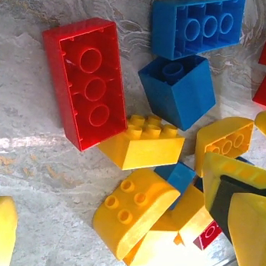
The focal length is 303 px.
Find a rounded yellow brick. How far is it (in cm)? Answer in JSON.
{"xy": [132, 208], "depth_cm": 20.6}
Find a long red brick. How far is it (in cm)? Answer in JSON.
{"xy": [91, 83], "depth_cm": 15.8}
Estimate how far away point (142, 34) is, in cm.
18.9
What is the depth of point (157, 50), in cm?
18.9
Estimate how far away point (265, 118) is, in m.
0.267
